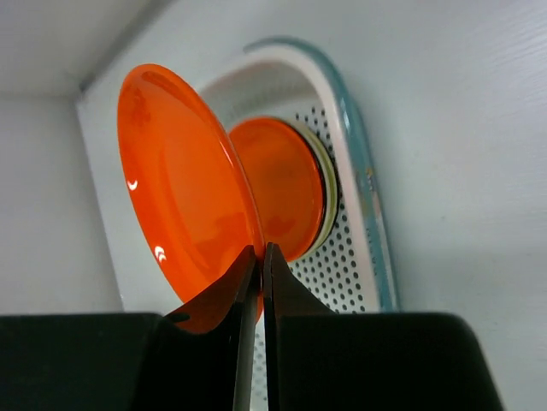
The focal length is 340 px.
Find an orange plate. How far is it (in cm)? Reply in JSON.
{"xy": [279, 166], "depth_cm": 33.2}
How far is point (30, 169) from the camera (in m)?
0.733
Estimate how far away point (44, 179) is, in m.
0.748
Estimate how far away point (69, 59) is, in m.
0.630
